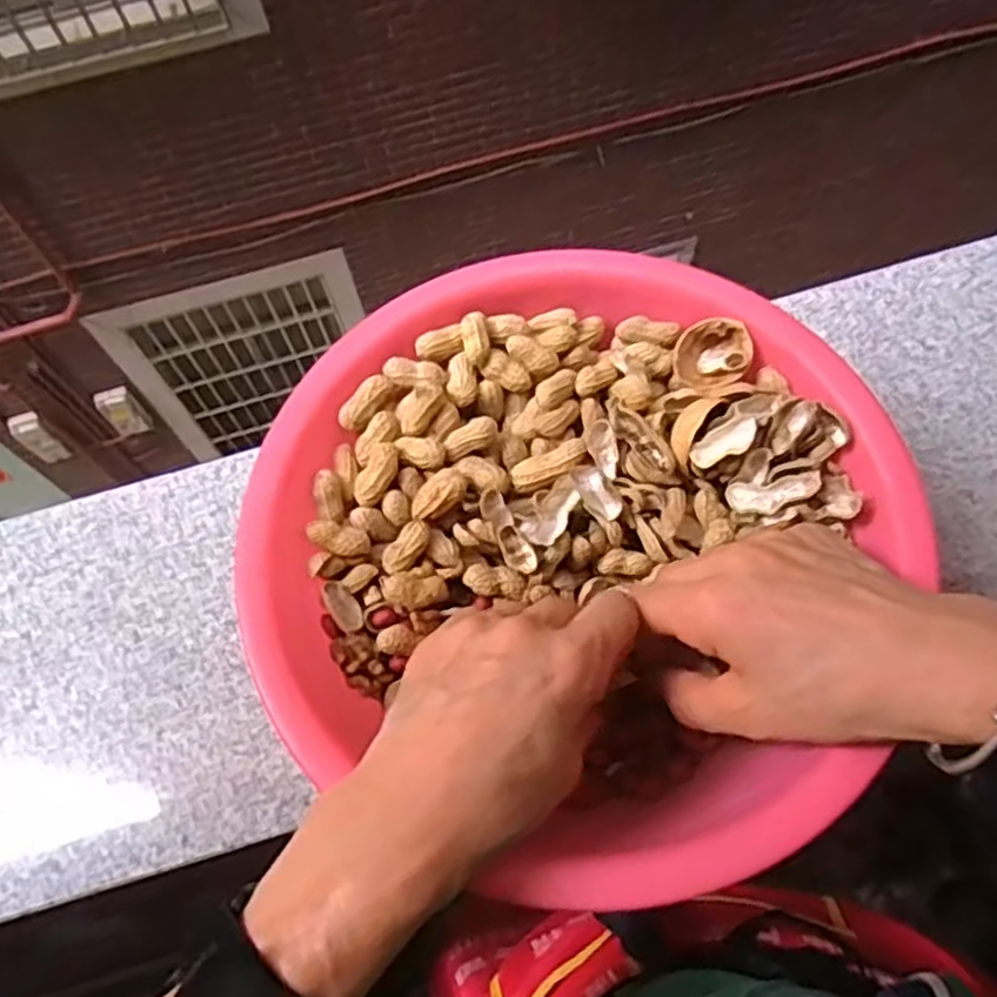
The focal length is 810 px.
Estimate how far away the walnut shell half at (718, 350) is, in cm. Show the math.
Edges: (673, 353), (754, 353)
True span ≈ 3.6 cm
Apparent span = 754 - 673 = 81 px
Distance = focal length × true span / apparent span = 810 × 3.6 / 81 = 36.0 cm
